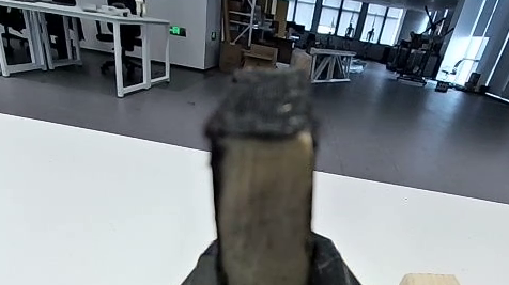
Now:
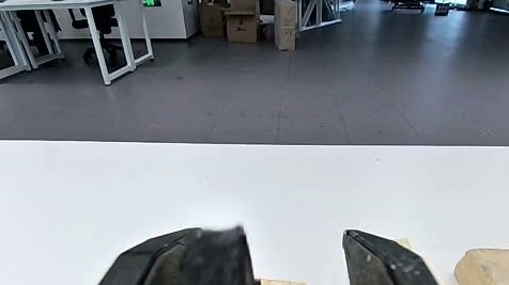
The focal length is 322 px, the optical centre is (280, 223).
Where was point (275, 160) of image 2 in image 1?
hidden
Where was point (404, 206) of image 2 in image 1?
[437, 245]
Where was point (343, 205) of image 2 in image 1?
[375, 234]
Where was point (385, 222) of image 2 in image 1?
[420, 258]
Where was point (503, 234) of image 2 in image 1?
out of view
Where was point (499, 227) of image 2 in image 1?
out of view
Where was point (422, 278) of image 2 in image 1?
on the gripper
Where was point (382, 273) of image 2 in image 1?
on the gripper
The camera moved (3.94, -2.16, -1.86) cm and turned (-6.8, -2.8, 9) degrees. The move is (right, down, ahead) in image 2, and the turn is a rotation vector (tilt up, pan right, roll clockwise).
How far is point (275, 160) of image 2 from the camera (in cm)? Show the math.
Same point in image 1: hidden, so can't triangulate
Estimated depth ≈ 37.7 cm
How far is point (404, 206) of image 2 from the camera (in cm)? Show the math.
Same point in image 1: (437, 245)
Lens distortion: small
Corrected for the turn = (437, 245) rotated by (6.8, 2.8, -9) degrees = (456, 180)
Shift in x = 456 - 404 = 52 px
Pixels from centre = 456 - 280 = 176 px
Depth = (focal length × move right - pixels from centre × move ahead) / shift = (322 × 3.94 - 176 × (-1.86)) / 52 = (1268.68 - (-327.36)) / 52 = 1596.04 / 52 = 30.7 cm
